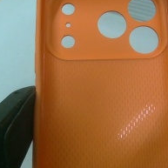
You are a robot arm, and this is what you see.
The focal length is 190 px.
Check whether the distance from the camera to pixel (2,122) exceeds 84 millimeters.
no

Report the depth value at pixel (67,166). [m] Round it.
Around 0.09 meters.

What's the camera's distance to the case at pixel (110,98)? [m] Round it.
Around 0.09 meters.

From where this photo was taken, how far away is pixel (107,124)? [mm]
About 89 millimeters.

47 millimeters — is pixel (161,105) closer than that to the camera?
no

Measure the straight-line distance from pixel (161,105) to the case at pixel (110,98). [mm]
Close to 24 millimeters.

